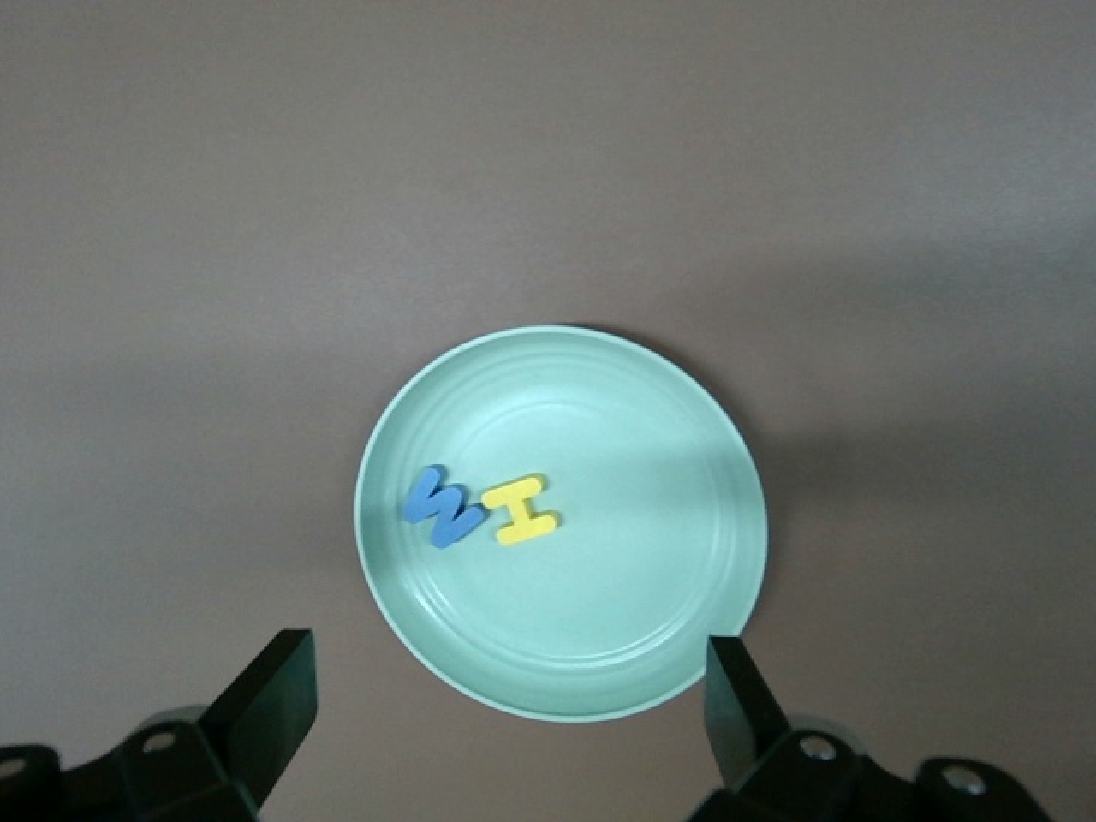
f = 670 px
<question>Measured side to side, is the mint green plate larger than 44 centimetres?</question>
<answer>no</answer>
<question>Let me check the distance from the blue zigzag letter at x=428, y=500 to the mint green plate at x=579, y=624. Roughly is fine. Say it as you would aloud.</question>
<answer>ten centimetres</answer>
